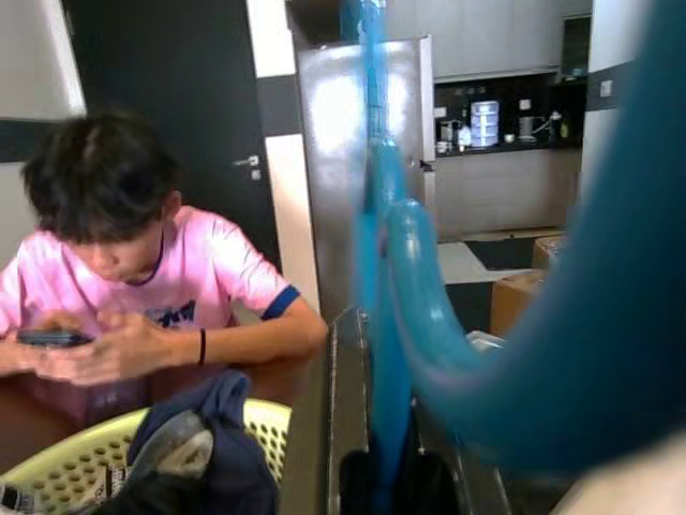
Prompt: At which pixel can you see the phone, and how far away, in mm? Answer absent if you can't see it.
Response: (48, 338), 510 millimetres

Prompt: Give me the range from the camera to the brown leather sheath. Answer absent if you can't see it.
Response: absent

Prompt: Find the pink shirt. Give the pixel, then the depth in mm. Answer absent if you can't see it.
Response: (203, 268), 728 millimetres

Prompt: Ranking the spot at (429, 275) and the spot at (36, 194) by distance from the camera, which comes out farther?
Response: The spot at (36, 194).

